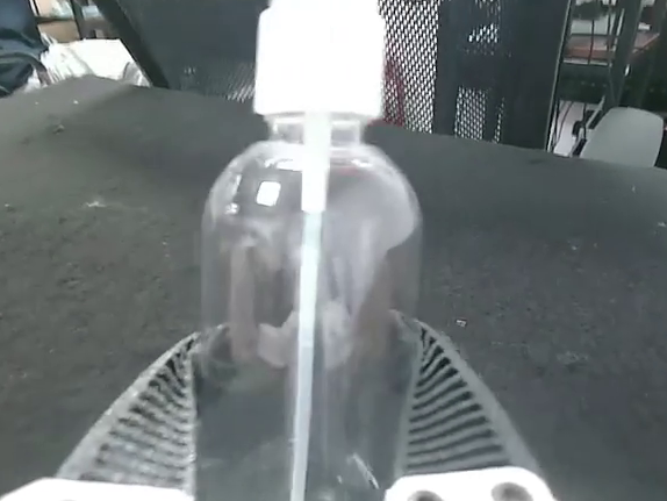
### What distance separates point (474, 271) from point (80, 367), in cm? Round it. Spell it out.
Seventeen centimetres.

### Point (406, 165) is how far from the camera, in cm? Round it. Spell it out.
Thirty-two centimetres.

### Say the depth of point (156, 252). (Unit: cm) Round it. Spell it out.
Twenty-five centimetres.

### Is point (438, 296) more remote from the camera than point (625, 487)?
Yep.

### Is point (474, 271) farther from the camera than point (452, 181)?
Nope.

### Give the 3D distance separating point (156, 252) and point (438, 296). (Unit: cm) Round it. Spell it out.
Fourteen centimetres.

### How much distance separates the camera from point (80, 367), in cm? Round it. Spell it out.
Twenty centimetres.

